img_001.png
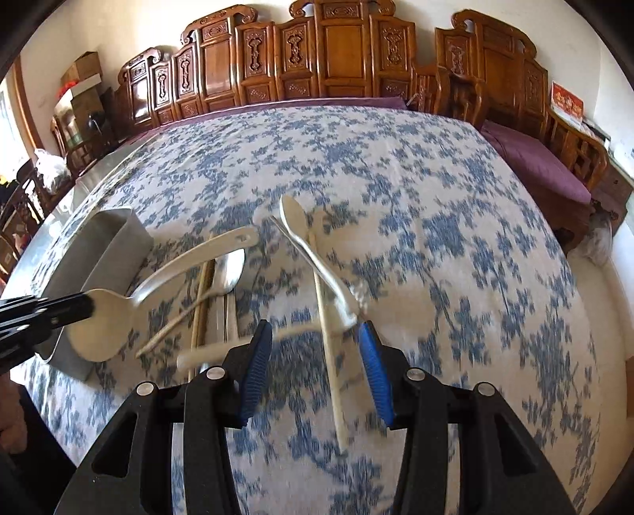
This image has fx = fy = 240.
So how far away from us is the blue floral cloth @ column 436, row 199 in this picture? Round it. 10 inches
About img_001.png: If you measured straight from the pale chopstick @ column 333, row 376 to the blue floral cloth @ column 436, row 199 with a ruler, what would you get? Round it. 9 inches
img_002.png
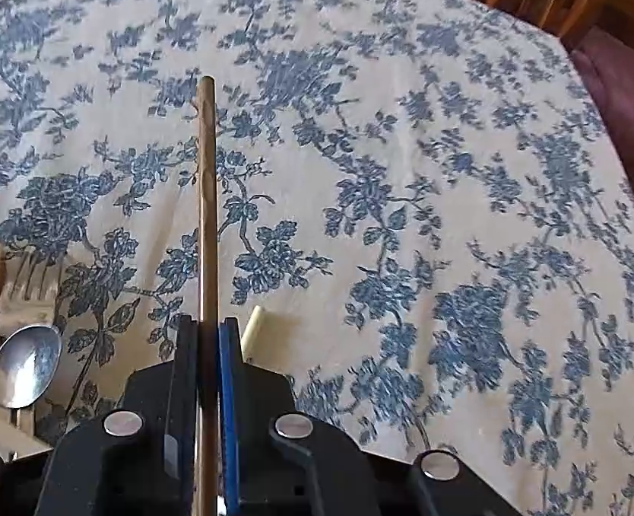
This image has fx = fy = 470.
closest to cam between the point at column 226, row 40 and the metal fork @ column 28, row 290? the metal fork @ column 28, row 290
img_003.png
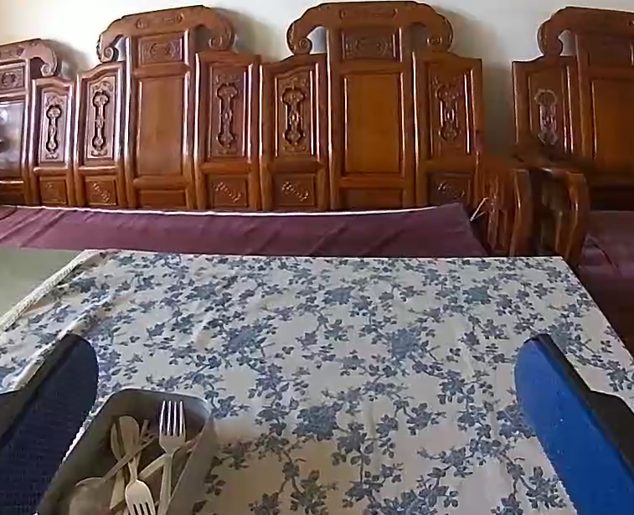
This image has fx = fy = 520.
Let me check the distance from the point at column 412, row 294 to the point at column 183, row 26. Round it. 49 inches
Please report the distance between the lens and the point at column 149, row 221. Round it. 60 inches
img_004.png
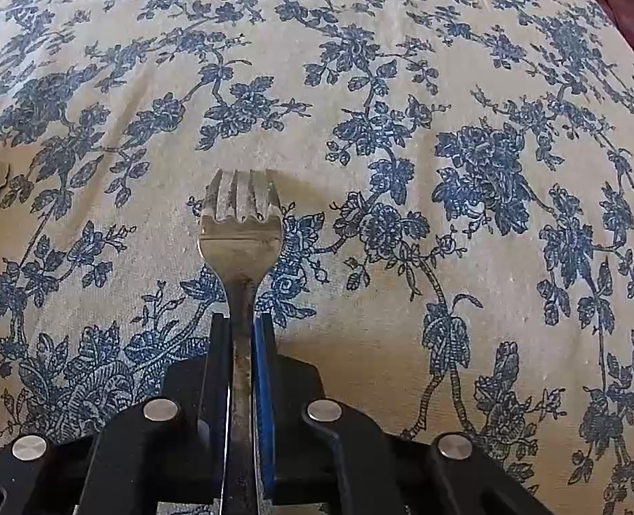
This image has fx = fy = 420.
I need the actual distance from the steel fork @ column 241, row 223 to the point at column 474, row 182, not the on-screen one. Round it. 4 inches
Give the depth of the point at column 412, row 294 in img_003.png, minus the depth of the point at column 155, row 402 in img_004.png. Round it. 30 inches
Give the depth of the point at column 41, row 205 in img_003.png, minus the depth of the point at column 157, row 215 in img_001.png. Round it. 58 inches
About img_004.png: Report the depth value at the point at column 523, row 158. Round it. 7 inches
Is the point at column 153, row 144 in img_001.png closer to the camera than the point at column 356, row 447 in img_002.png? nope
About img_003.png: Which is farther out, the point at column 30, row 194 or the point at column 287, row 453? the point at column 30, row 194
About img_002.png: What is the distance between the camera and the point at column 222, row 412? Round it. 4 inches
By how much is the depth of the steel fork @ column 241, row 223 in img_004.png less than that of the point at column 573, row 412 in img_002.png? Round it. 4 inches
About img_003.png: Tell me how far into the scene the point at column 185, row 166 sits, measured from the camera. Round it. 65 inches
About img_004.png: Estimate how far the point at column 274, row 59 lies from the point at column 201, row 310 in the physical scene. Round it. 6 inches
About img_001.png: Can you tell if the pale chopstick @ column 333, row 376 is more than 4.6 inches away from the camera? yep
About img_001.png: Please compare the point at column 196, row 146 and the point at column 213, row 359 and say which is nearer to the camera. the point at column 213, row 359
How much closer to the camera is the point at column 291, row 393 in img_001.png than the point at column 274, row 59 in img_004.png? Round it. 2 inches
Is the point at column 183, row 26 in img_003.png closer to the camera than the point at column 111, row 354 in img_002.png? nope
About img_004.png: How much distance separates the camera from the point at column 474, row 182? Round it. 7 inches
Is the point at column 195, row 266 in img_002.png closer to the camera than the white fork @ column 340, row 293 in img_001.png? nope
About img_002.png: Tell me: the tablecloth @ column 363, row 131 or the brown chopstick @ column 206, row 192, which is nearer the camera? the brown chopstick
